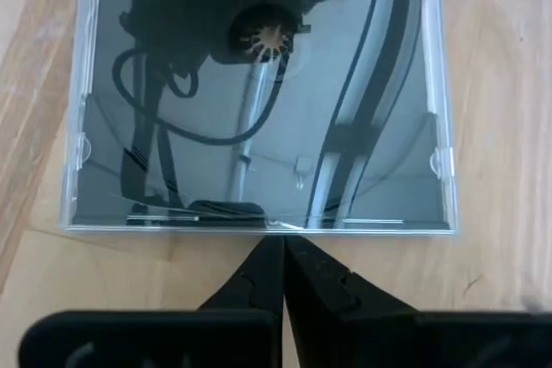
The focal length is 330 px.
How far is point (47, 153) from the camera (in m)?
0.114
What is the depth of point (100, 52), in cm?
12.0
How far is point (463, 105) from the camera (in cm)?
13.5
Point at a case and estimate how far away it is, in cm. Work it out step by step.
Pixel: (276, 163)
Opposite edges: (69, 117), (450, 117)
Size in the image = 450 - 69 = 381 px
True size: about 14.5 cm
Distance from the camera = focal length * true size / size in the image = 330 * 14.5 / 381 = 12.6 cm
